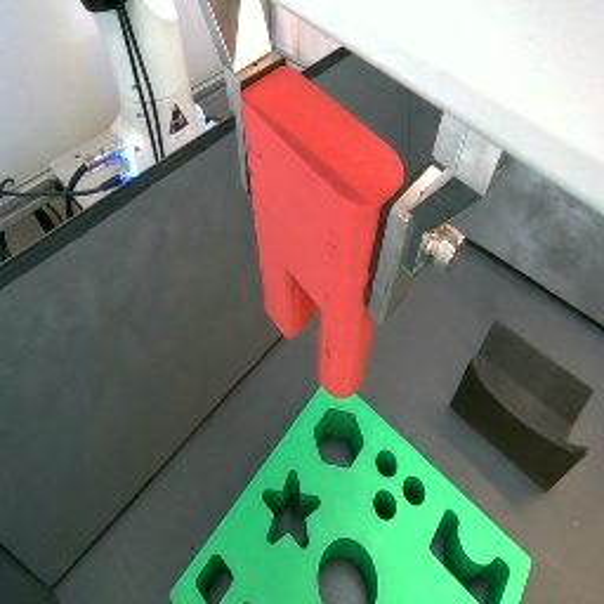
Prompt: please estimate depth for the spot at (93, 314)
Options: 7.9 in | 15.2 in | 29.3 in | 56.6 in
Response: 15.2 in

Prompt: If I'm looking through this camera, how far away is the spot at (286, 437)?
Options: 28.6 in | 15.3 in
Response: 15.3 in

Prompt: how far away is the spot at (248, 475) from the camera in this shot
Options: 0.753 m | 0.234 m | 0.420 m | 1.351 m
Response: 0.420 m

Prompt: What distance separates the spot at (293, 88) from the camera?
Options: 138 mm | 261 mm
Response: 138 mm

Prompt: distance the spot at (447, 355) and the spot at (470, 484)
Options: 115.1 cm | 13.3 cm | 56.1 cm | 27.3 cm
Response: 13.3 cm

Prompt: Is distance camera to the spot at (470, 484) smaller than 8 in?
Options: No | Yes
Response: No

